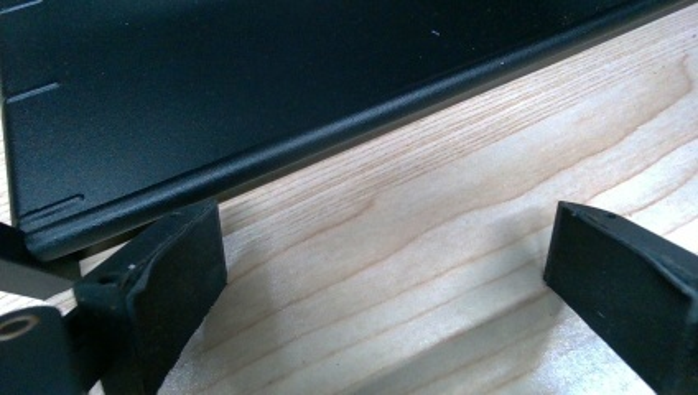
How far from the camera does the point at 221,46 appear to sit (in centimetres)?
14.8

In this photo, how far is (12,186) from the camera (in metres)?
0.13

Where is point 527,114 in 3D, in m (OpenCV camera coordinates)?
(0.070, -0.033, 0.141)

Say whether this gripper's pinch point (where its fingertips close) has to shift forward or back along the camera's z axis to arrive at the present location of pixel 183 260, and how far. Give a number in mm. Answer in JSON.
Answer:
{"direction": "back", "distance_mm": 37}

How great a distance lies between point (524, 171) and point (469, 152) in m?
0.02

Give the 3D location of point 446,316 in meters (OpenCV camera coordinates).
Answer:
(0.031, 0.038, 0.113)

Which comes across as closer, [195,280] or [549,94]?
[195,280]

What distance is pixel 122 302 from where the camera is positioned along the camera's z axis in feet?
0.20

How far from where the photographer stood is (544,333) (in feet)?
0.36

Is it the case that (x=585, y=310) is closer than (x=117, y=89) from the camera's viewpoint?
Yes

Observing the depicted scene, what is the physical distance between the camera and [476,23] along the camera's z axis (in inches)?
5.89

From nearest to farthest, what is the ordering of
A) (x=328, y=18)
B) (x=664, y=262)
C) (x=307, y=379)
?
(x=664, y=262) < (x=307, y=379) < (x=328, y=18)

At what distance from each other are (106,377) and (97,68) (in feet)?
0.43

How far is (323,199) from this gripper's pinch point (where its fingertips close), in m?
0.03

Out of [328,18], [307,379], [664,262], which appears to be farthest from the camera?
[328,18]

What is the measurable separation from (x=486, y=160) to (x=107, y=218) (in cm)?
13.0

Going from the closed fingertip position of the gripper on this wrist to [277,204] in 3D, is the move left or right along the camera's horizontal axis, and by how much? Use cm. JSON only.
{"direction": "left", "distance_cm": 3.6}

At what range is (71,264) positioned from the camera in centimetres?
12.0

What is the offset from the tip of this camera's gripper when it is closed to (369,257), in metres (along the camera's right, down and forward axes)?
(-0.003, 0.013, 0.008)

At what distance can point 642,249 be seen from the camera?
0.06 m

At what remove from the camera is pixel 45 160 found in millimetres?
127

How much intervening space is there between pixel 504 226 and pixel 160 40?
0.16m

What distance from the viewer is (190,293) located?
0.255ft

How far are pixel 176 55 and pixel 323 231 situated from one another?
0.317ft

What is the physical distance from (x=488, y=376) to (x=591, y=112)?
107mm

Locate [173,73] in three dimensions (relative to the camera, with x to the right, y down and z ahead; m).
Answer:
(-0.071, -0.050, 0.143)
